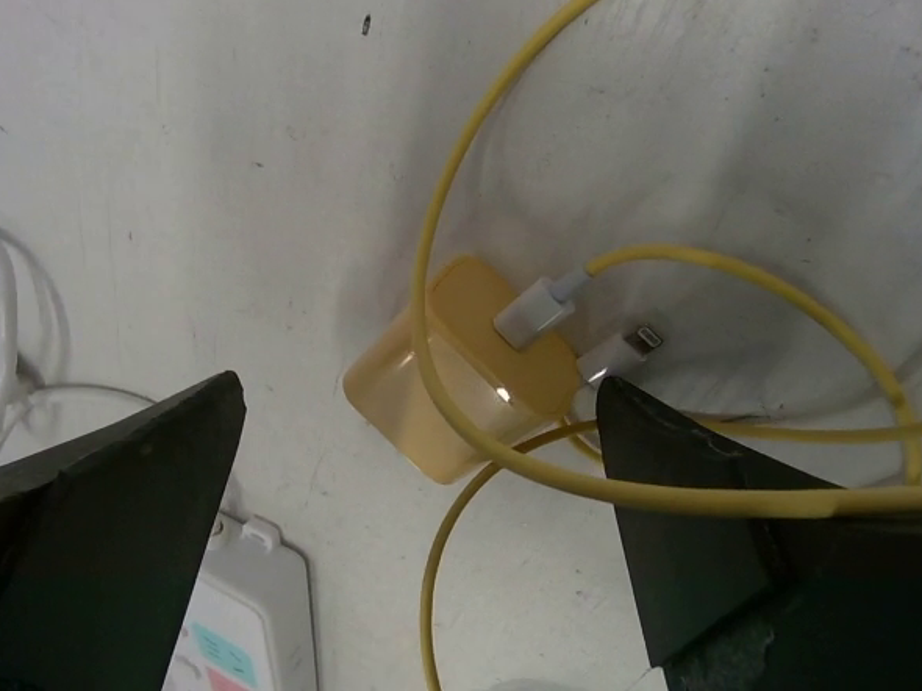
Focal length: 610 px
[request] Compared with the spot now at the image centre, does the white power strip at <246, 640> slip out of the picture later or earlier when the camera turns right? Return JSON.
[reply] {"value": "earlier"}
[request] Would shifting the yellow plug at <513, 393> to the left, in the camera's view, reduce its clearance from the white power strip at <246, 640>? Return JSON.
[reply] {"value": "yes"}
